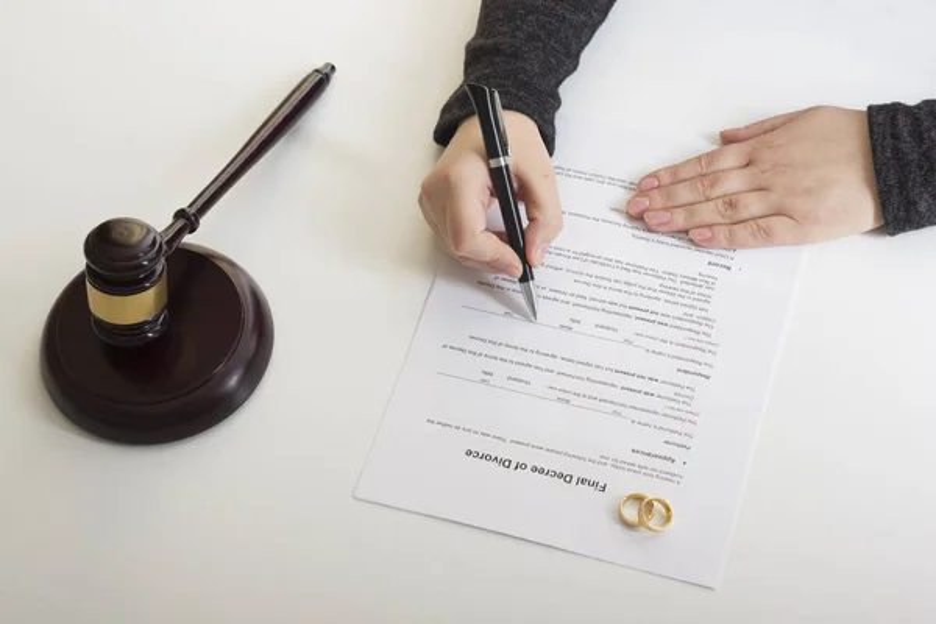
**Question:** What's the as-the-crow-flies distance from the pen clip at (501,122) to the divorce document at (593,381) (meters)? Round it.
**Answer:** Approx. 0.16 meters.

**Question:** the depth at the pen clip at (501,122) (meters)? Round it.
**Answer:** Approx. 0.84 meters.

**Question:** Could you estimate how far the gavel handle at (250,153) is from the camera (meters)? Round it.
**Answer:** Approx. 0.89 meters.

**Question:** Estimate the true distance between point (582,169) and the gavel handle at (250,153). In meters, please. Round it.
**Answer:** Approx. 0.21 meters.

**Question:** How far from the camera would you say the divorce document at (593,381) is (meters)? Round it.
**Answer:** Approx. 0.86 meters.

